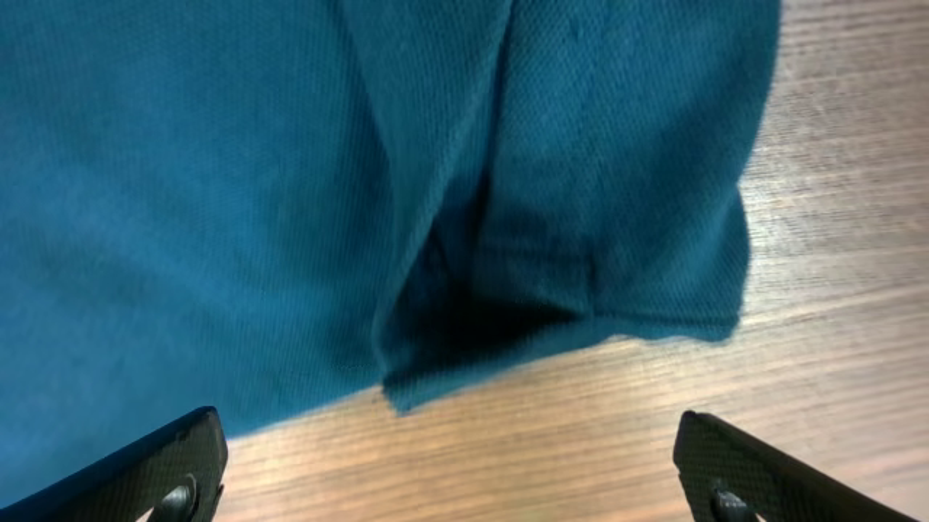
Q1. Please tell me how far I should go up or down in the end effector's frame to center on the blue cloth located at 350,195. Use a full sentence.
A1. In the tool frame, the vertical correction needed to align with the blue cloth located at 350,195 is 4.0 centimeters up.

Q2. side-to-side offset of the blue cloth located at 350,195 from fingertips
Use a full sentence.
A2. Measured left/right from the fingertips, the blue cloth located at 350,195 sits 2.5 centimeters left.

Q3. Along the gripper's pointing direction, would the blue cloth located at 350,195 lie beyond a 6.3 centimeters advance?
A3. No.

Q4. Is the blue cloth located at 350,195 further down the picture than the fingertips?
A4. No.

